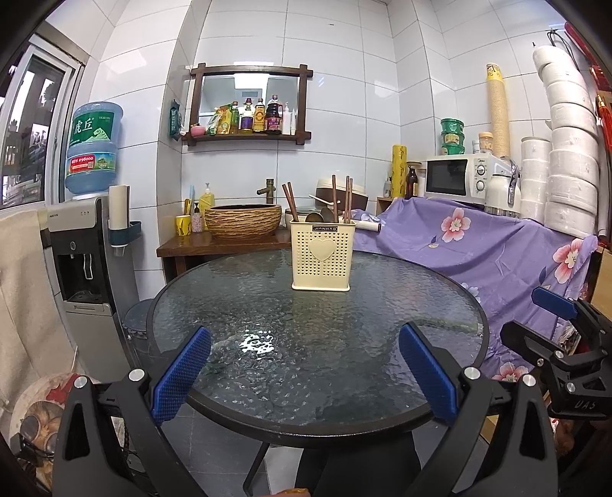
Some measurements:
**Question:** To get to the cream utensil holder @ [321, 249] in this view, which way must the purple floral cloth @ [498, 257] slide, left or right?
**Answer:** left

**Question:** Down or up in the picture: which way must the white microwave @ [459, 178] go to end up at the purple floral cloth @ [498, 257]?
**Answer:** down

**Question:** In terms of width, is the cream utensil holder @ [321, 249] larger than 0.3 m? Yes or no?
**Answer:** no

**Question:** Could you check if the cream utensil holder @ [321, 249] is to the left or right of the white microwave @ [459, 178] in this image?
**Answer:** left

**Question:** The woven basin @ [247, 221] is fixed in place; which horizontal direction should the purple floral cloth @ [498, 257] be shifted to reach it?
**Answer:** left

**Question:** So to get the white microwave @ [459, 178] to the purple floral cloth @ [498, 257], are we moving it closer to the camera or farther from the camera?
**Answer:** closer

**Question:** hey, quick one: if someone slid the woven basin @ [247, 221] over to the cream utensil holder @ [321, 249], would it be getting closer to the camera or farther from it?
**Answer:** closer

